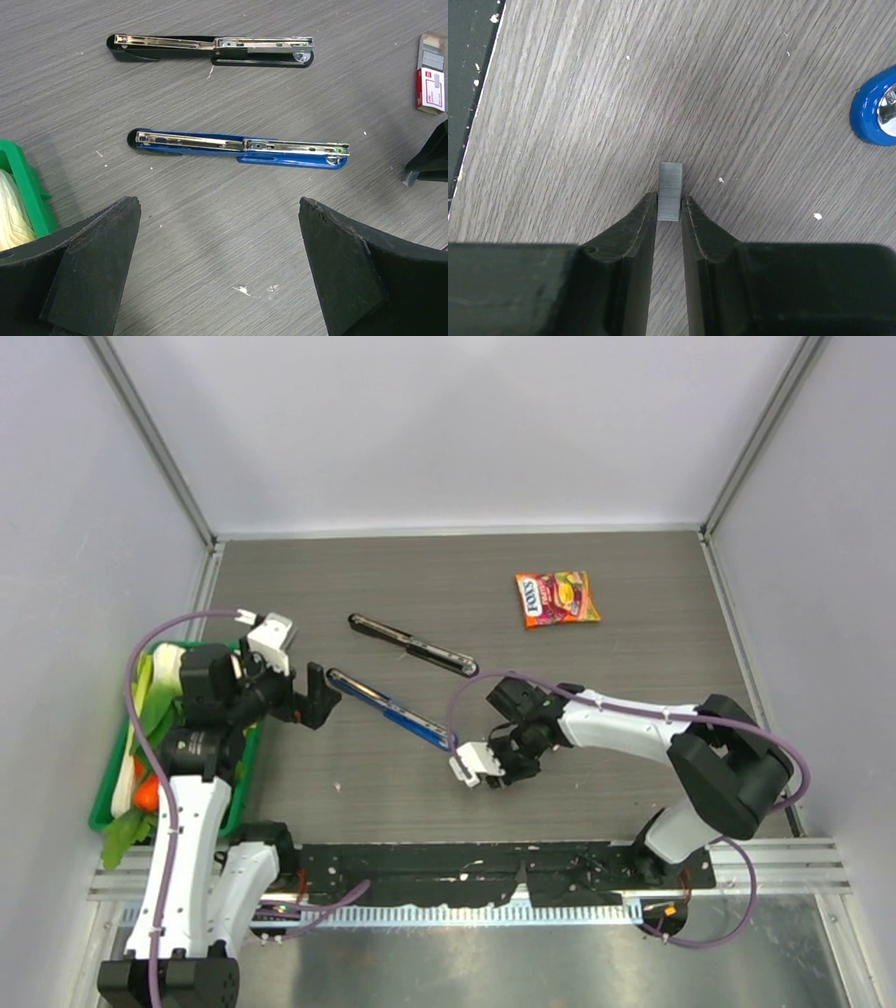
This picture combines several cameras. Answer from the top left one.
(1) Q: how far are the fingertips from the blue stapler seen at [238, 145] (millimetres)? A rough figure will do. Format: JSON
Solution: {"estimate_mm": 201}
